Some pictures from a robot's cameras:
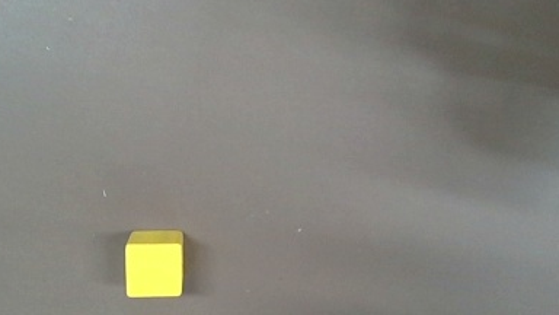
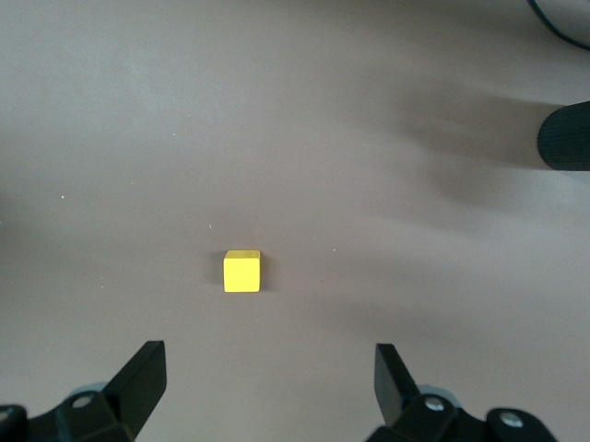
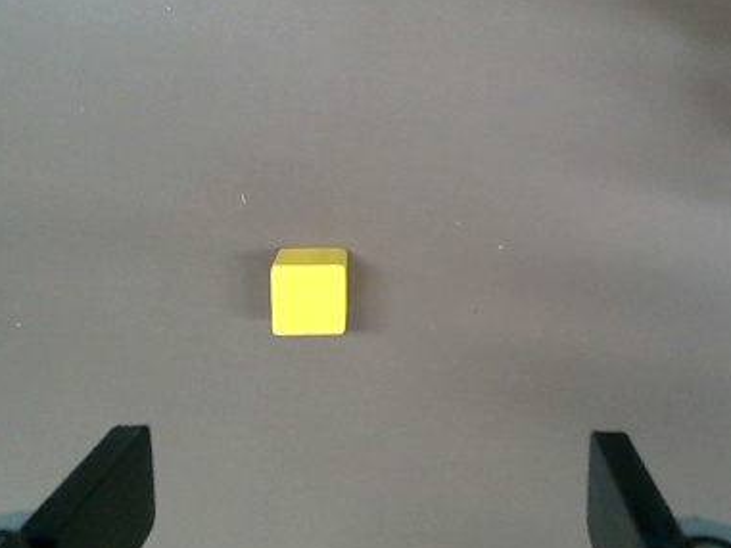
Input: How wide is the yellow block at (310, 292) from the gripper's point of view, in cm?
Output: roughly 5.3 cm
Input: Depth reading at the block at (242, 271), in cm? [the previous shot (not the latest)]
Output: Maybe 50.2 cm.
